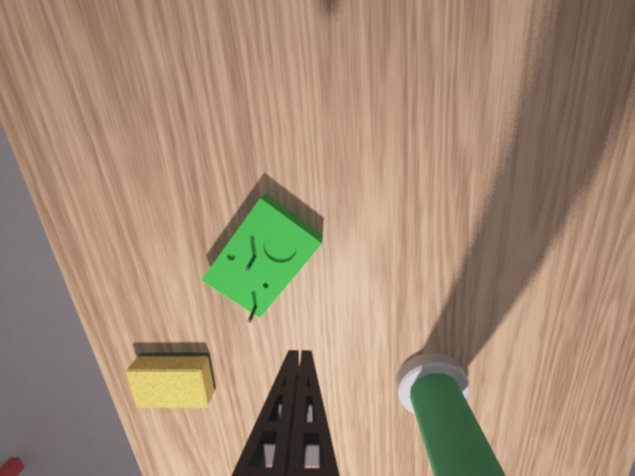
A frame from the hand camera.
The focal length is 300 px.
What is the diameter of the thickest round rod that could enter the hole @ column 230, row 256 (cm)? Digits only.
0.9
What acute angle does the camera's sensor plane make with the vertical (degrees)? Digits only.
71
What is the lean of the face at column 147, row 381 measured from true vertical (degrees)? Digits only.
90
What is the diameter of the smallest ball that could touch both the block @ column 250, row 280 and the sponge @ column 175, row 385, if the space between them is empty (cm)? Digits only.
10.5
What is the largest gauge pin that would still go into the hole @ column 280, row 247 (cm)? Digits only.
3.5
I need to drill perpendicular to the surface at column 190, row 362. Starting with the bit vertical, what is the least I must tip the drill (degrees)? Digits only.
90
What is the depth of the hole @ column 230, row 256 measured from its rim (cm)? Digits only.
0.5
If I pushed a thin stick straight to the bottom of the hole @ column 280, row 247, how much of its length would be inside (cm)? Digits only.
0.4
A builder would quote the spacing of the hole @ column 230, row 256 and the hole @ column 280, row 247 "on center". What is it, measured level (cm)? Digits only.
5.4
